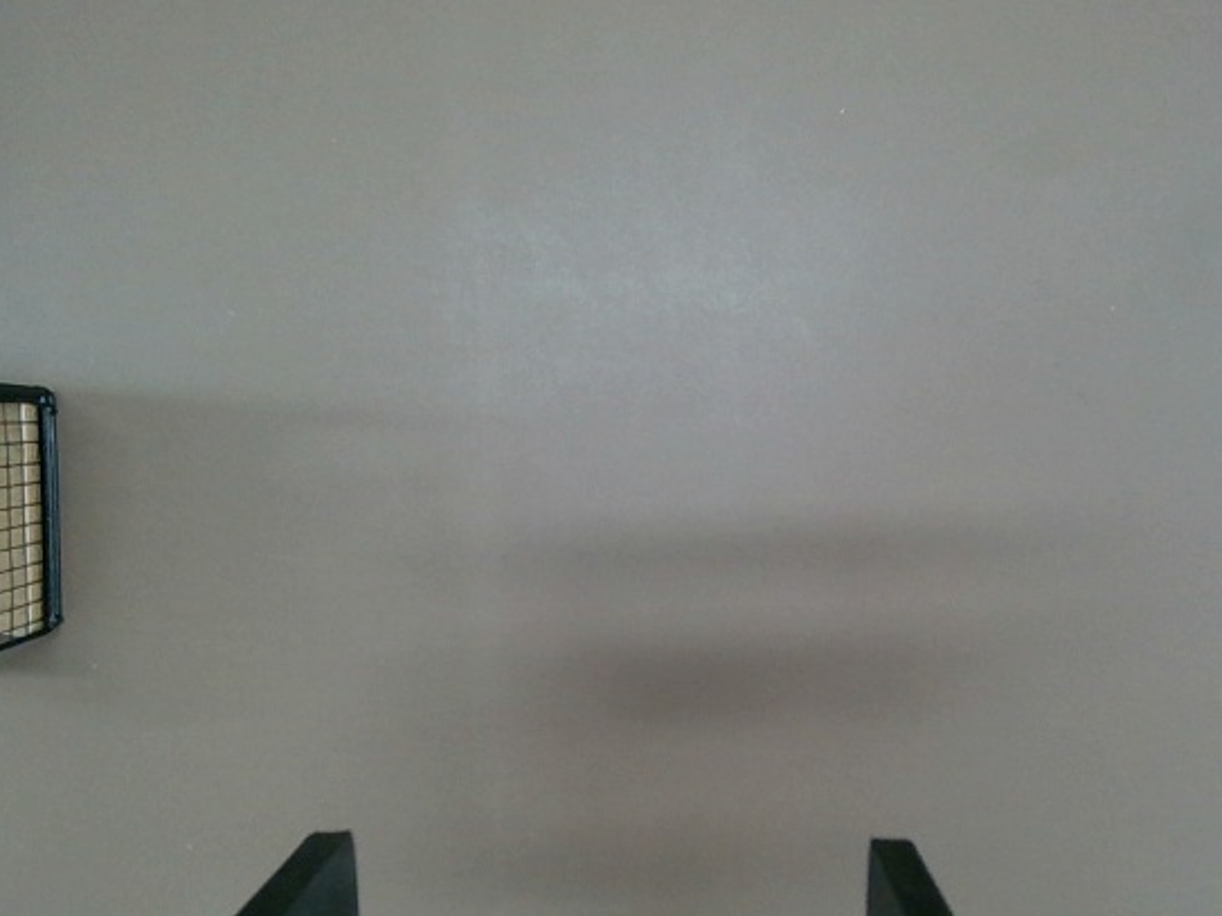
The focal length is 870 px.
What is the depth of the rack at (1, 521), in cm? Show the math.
Actual size ≈ 16.6 cm
Edge pixels: (7, 383), (7, 647)
Size in the image = 647 − 383 = 264 px
Distance = focal length × actual size ÷ size in the image = 870 × 16.6 ÷ 264 = 54.7 cm
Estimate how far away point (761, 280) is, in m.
0.524
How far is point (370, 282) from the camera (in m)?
0.529
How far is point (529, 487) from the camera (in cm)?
54.7
